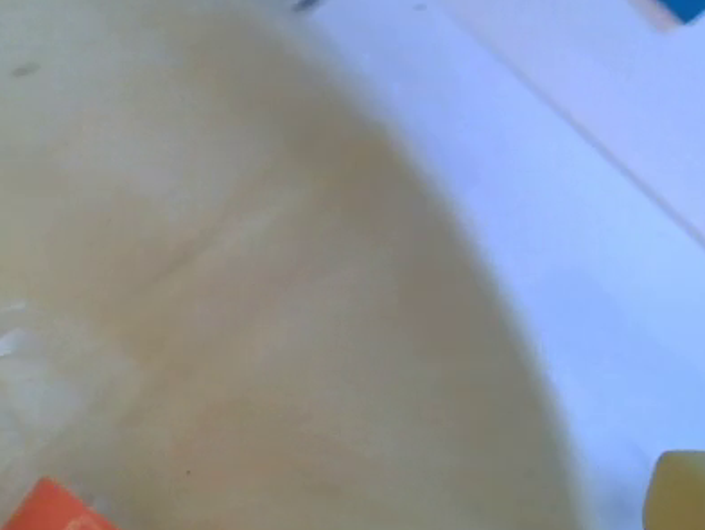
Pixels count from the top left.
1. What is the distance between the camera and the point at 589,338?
roughly 54.6 cm
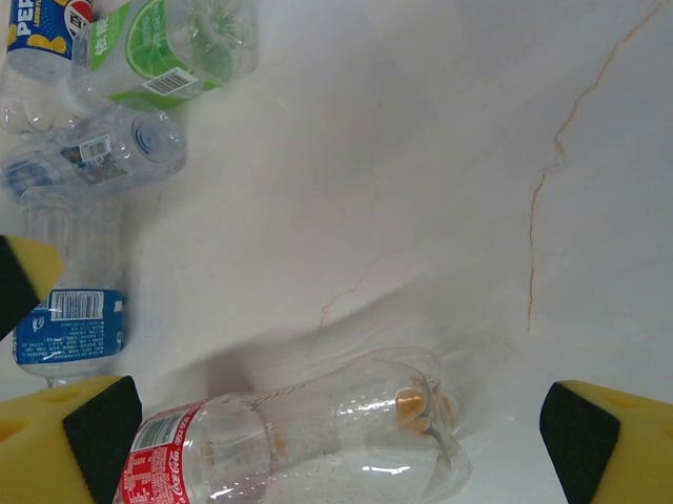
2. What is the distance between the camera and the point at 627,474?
roughly 6.7 cm
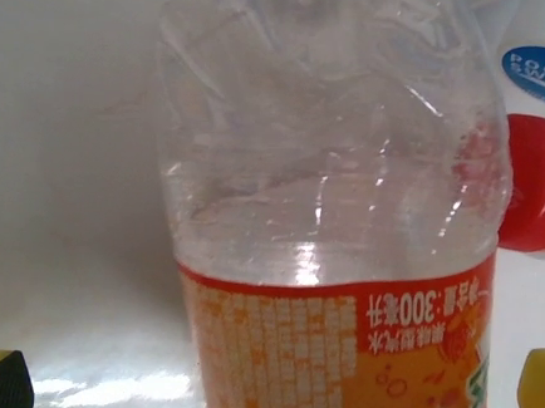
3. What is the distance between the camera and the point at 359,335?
roughly 7.7 cm
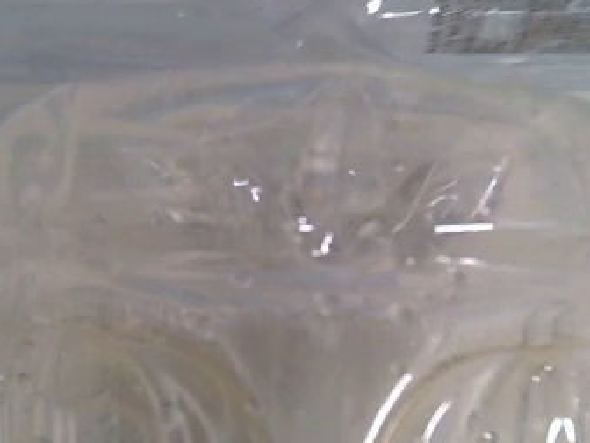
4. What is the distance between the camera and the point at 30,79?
roughly 14.5 cm
